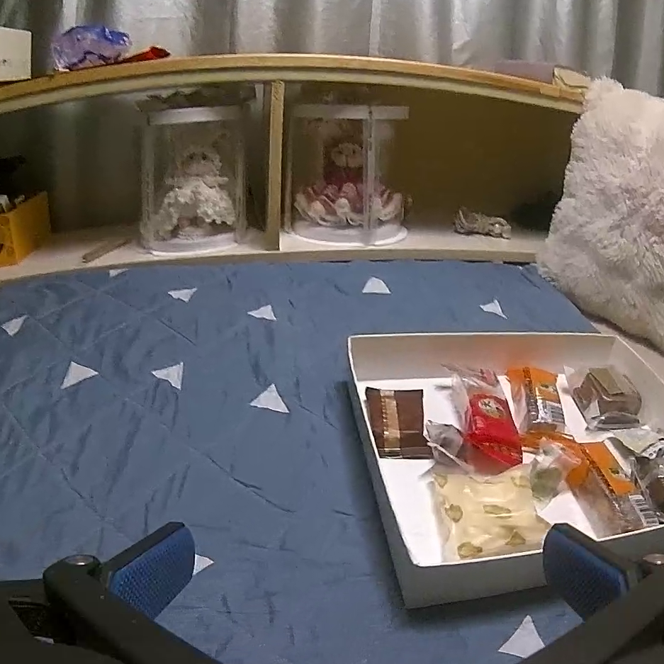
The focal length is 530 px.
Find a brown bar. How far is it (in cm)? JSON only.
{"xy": [397, 421], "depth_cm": 46.7}
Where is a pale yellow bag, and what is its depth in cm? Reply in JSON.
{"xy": [487, 515], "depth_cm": 37.1}
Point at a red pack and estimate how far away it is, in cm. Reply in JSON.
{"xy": [490, 431], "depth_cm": 43.6}
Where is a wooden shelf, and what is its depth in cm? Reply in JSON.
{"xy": [256, 71], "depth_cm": 58.5}
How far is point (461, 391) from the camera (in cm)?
50.0
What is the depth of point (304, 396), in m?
0.506
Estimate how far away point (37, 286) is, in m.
0.622
